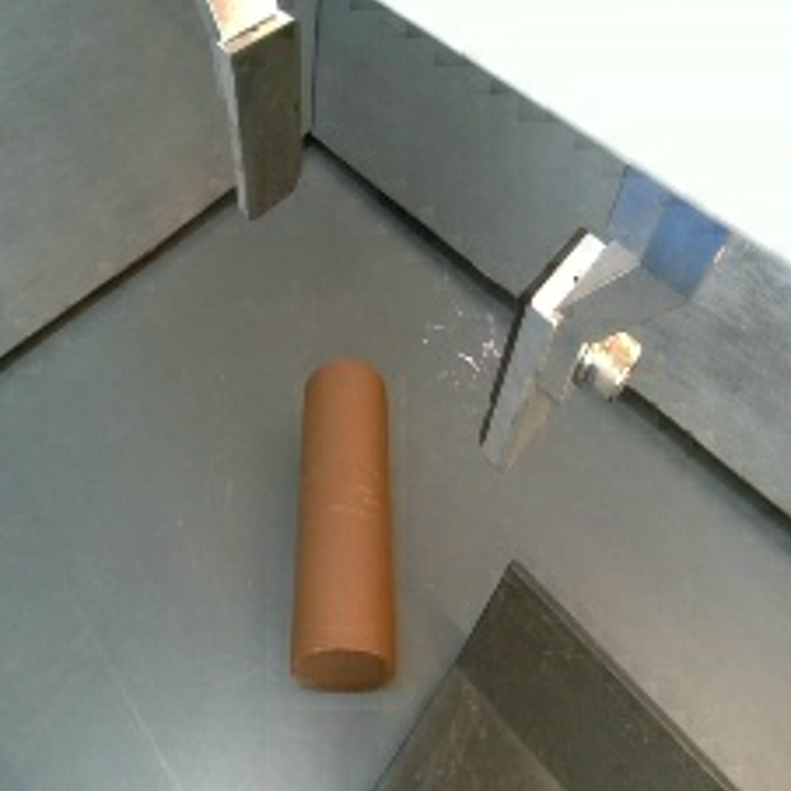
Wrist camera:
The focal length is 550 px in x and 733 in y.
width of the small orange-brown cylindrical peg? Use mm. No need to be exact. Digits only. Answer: 37
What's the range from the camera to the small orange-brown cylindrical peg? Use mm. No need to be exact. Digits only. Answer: 212
